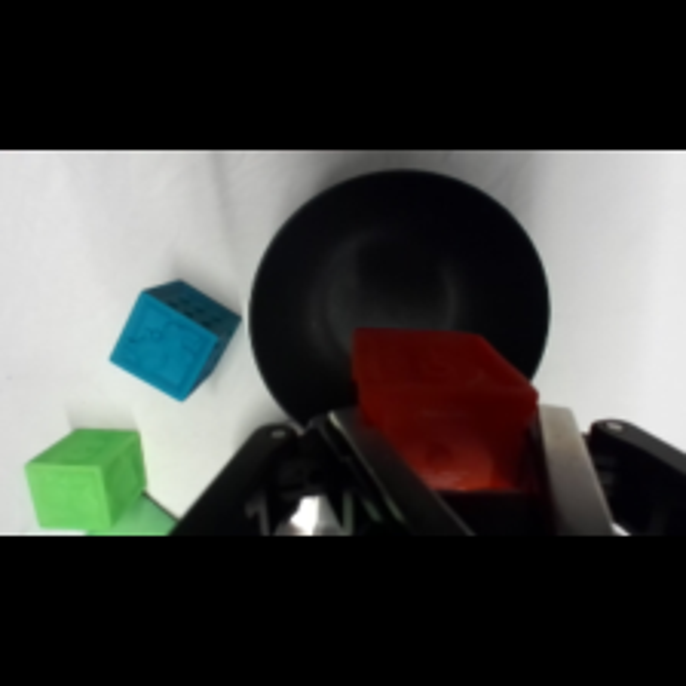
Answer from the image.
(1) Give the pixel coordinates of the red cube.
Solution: (x=445, y=405)
